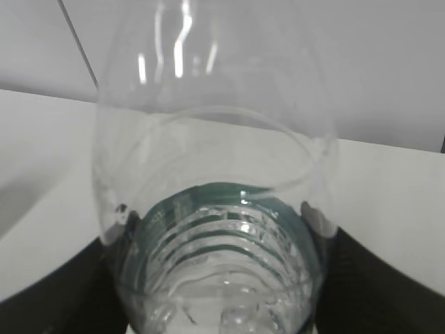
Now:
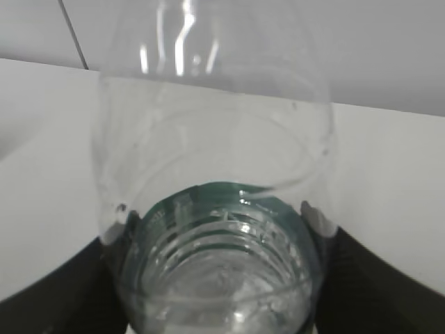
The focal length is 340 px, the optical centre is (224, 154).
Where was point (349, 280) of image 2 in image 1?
on the gripper
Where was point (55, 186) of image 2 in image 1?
[94, 225]
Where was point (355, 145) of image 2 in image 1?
[357, 181]
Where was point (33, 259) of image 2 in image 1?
hidden
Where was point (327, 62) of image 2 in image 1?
[329, 101]
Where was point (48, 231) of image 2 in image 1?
hidden
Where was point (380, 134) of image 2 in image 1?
[379, 170]
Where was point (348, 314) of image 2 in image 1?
on the gripper
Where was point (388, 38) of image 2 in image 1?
[383, 83]
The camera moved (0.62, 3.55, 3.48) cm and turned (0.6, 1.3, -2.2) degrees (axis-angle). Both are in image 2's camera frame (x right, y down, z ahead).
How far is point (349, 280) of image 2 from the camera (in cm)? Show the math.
Match in image 1: it moves with the camera, so can't triangulate
Depth ≈ 7.8 cm
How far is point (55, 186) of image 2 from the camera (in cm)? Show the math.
Match in image 1: (94, 225)
Lens distortion: small
With the camera's turn undone = (94, 225) rotated by (-0.6, -1.3, 2.2) degrees = (82, 224)
Parallax in y = 224 - 186 = 38 px
Pixels from centre = 224 - 154 = 70 px
Depth = (focal length × move down - pixels from centre × move ahead) / parallax = (340 × 3.55 - 70 × 3.48) / 38 = (1207 - 243.6) / 38 = 963.4 / 38 = 25.4 cm
